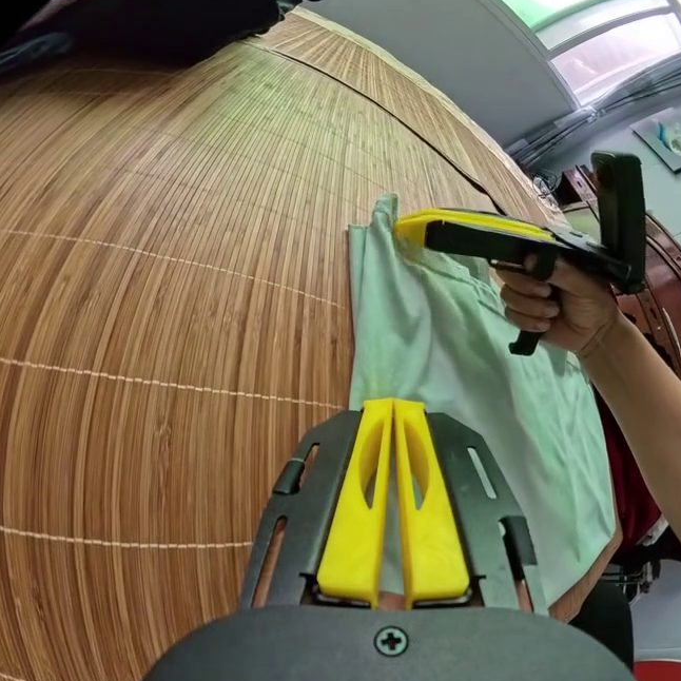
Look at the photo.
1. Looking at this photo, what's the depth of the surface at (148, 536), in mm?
102 millimeters
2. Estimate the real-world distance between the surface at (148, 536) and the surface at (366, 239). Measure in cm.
25.2 centimeters
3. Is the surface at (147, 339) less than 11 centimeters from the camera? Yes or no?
no
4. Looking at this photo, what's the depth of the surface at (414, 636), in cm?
3.4 centimeters
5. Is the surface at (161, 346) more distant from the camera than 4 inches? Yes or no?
yes
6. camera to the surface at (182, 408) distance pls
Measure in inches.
5.5 inches
